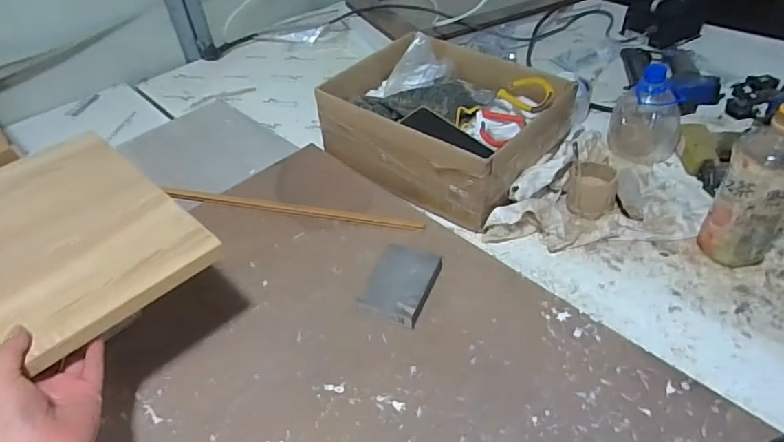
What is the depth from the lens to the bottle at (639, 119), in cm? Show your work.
Edges: (651, 62), (651, 165)
Actual size across the line of sight ≈ 15.3 cm
Size in pixels = 165 − 62 = 103 px
Focal length ≈ 500 px
Depth = focal length × actual size / size in pixels = 500 × 15.3 / 103 = 74.3 cm
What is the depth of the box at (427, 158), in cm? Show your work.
Edges: (318, 86), (539, 160)
Actual size across the line of sight ≈ 35.4 cm
Size in pixels = √((539 − 318)² + (160 − 86)²) = 233 px
Depth = focal length × actual size / size in pixels = 500 × 35.4 / 233 = 76.0 cm
